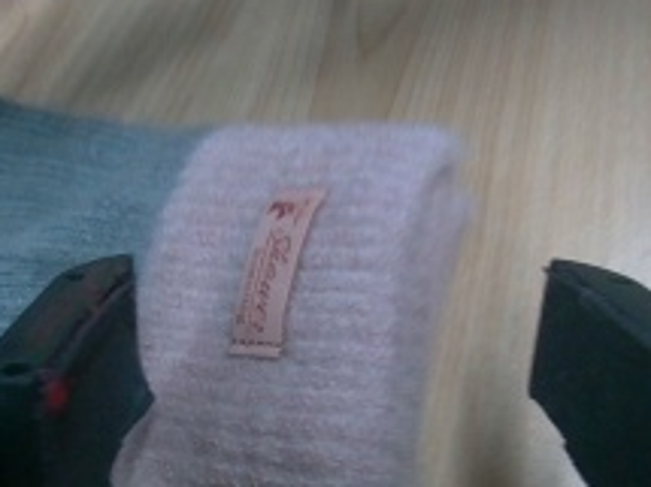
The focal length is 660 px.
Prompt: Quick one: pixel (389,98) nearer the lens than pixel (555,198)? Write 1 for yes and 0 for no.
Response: 0

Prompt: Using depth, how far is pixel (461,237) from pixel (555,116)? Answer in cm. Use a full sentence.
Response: The vector from pixel (461,237) to pixel (555,116) has a length of 4.0 cm.

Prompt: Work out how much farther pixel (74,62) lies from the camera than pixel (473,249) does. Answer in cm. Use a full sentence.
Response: From the viewpoint, pixel (74,62) is farther than pixel (473,249) by approximately 6.6 cm.

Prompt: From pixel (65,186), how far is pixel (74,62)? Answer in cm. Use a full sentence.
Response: Pixel (65,186) and pixel (74,62) sit about 6.5 cm from each other.

